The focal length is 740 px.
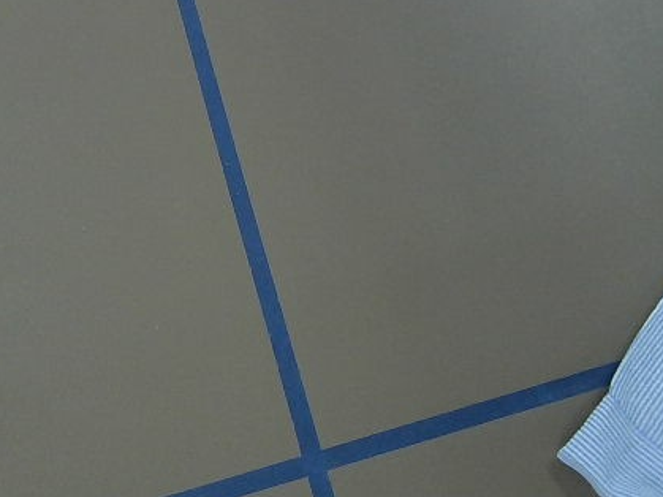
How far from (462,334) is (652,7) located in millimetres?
225

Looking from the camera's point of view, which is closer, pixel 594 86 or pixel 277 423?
pixel 277 423

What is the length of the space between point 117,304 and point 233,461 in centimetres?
10.0

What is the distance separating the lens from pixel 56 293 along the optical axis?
384 mm

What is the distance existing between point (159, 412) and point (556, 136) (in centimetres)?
25.7

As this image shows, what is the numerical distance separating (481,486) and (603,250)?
0.137 meters

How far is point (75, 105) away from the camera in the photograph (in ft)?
1.357

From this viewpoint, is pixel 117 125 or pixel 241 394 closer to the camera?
pixel 241 394

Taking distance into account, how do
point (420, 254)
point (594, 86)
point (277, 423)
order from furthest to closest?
point (594, 86), point (420, 254), point (277, 423)

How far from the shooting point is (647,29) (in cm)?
42.7

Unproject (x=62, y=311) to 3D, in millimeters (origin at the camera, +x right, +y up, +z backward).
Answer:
(-141, -33, -381)

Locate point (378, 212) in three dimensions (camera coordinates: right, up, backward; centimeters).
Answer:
(2.5, 1.9, -39.7)

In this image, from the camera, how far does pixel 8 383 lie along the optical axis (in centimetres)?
37.1

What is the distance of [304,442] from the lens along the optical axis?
36.4 centimetres

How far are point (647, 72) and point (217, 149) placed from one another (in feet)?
0.807

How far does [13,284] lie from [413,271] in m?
0.212

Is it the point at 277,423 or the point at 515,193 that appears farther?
the point at 515,193

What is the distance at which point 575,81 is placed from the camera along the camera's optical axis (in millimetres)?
418

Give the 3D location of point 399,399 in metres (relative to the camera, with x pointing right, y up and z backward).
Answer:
(0.034, -0.075, -0.370)

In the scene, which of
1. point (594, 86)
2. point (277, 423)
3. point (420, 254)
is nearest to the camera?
point (277, 423)

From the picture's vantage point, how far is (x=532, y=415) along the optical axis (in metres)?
0.369

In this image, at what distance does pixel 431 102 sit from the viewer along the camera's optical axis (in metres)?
0.415

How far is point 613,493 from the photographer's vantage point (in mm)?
348
